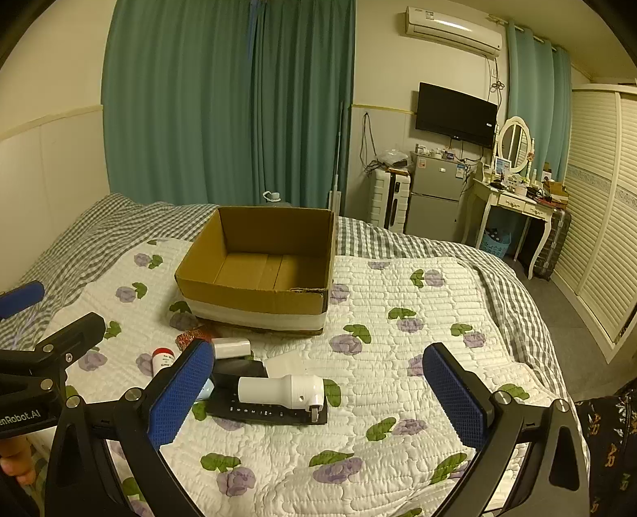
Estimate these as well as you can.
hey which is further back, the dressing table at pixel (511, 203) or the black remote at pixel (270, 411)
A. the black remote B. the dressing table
B
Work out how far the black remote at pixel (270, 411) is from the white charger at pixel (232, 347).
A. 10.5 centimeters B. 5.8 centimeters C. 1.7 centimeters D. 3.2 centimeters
A
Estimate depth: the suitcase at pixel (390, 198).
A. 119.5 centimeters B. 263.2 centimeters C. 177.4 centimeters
C
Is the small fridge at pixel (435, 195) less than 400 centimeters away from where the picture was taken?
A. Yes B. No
A
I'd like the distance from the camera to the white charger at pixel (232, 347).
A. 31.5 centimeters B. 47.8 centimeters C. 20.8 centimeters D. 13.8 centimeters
A
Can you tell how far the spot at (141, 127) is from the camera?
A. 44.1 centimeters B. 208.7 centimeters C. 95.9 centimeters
C
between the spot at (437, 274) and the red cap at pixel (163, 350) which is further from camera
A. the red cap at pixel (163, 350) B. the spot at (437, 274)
B
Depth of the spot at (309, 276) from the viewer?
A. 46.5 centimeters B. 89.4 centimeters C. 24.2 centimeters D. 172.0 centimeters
A
